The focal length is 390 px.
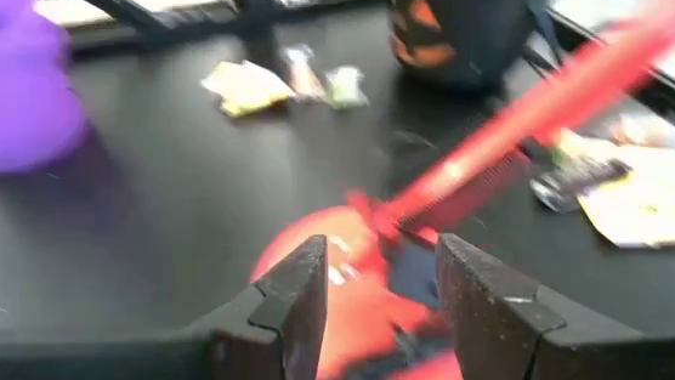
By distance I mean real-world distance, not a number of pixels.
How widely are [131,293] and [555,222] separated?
331mm

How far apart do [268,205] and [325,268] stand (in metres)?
0.249

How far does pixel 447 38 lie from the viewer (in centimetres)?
37.3

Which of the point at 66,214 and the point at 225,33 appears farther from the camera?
the point at 225,33

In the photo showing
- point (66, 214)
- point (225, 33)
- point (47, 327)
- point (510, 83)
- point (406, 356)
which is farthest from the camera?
point (225, 33)

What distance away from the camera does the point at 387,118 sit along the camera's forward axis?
0.410 meters

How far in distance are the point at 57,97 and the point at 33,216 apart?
10.8 centimetres

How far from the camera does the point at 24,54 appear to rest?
12.31 inches

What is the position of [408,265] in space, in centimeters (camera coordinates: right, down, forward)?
(3.2, 3.3, 17.4)

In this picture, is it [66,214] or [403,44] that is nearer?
[66,214]

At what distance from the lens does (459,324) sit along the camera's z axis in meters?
0.090

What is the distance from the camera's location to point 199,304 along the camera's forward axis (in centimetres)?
27.9

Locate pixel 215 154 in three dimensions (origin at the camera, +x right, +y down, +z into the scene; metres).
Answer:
(-0.117, -0.034, 0.381)

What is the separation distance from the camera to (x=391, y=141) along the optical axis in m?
0.385

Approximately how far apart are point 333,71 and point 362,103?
74mm

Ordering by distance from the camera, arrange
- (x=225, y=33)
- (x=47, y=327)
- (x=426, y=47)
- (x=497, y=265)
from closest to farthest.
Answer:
(x=497, y=265) → (x=47, y=327) → (x=426, y=47) → (x=225, y=33)

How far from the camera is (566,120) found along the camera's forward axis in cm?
16.3

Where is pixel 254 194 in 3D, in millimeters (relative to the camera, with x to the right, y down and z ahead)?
(-72, 4, 345)

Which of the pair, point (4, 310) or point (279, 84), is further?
point (279, 84)

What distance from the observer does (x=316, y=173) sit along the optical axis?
1.182 ft

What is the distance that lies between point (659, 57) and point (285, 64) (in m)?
0.398

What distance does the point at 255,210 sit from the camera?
0.333 meters

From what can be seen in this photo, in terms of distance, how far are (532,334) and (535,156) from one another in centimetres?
12.5
